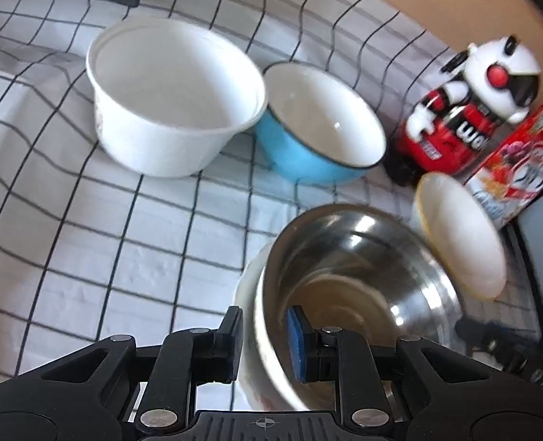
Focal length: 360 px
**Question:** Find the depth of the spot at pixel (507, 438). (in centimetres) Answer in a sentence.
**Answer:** Looking through the camera, the spot at pixel (507, 438) is about 4.6 centimetres away.

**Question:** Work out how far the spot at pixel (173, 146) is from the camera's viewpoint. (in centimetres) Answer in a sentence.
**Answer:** From the viewpoint of this photo, the spot at pixel (173, 146) is 24.3 centimetres away.

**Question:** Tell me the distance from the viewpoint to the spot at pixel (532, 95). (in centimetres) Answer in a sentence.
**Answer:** The distance between the lens and the spot at pixel (532, 95) is 30.5 centimetres.

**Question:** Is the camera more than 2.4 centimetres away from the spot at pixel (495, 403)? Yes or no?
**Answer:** Yes.

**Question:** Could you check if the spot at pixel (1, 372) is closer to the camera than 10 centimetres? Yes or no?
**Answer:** No.

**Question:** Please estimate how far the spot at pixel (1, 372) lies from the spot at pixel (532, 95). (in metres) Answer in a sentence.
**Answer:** The straight-line distance between the spot at pixel (1, 372) and the spot at pixel (532, 95) is 0.537 metres.

